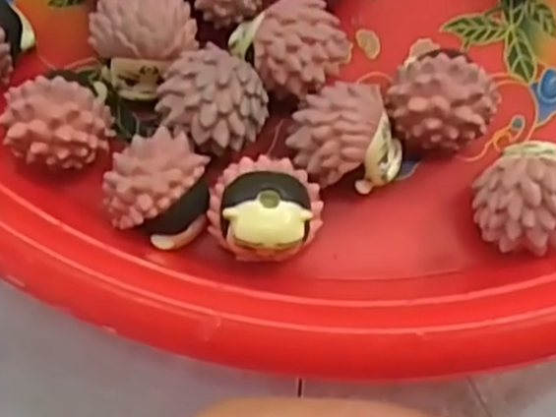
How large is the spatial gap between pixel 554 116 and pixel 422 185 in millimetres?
30

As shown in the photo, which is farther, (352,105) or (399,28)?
(399,28)

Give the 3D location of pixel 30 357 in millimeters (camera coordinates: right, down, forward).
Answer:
(-49, 29, 146)

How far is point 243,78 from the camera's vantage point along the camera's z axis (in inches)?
5.35

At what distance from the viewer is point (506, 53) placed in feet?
0.508

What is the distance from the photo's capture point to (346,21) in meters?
0.156

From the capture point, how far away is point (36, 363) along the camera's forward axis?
14.6 cm

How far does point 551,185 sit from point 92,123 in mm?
83

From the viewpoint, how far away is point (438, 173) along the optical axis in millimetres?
150

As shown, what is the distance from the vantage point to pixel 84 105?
5.32 inches

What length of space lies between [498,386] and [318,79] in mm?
68

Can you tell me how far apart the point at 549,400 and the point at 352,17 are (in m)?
0.086

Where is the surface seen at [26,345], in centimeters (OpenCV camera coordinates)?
(-5.0, 2.7, 14.6)

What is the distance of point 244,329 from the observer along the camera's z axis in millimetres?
116

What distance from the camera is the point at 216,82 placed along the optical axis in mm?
134

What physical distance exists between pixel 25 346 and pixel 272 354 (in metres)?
0.058

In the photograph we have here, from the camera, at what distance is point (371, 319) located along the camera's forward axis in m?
0.116

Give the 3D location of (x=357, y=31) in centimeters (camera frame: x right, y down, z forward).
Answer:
(1.7, -3.7, 15.7)

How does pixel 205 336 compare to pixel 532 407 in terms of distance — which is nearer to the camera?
pixel 205 336
